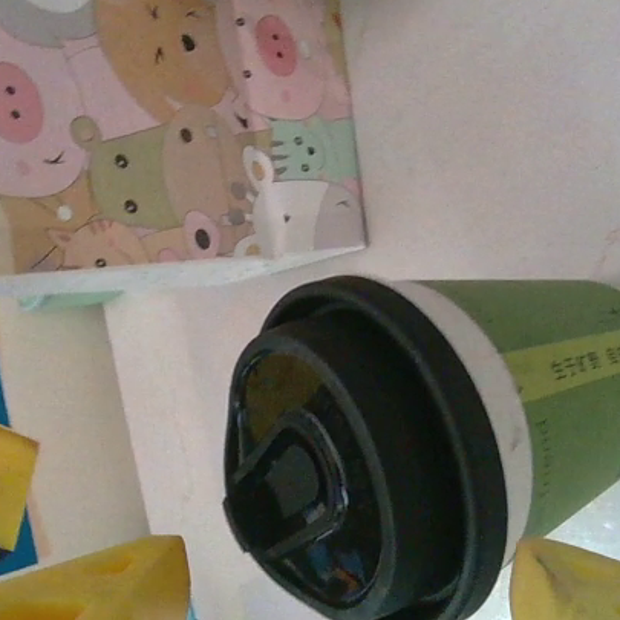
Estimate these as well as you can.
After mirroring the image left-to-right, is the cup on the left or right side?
left
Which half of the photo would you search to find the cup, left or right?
right
